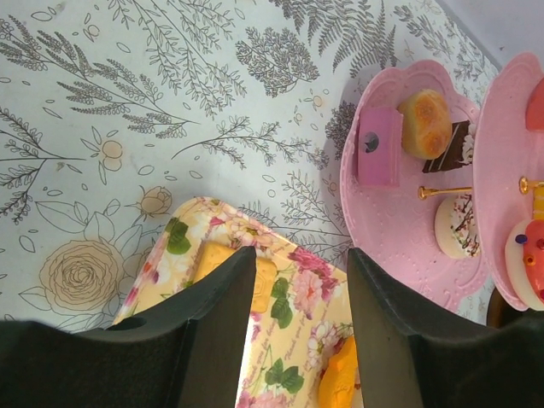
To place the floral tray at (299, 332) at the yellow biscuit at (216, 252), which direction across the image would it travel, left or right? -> left
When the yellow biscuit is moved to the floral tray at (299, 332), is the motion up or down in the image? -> down
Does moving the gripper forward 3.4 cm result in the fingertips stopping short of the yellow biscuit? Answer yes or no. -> Yes
